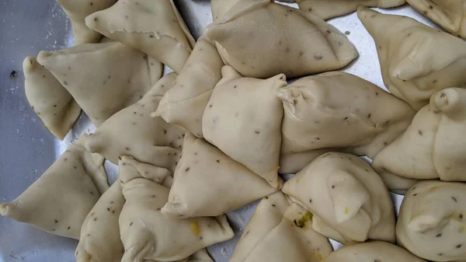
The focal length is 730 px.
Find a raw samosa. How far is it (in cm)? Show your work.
Position in the image: (339, 117)
Edges: (283, 118), (414, 113)
Size in the image = sqrt((414 - 283)^2 + (118 - 113)^2) = 131 px
Physical size ≈ 8.5 cm
Depth = focal length * physical size / size in the image = 730 * 8.5 / 131 = 47.4 cm
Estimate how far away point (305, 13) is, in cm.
52.5
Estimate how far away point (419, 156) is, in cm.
45.8
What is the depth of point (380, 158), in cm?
48.0
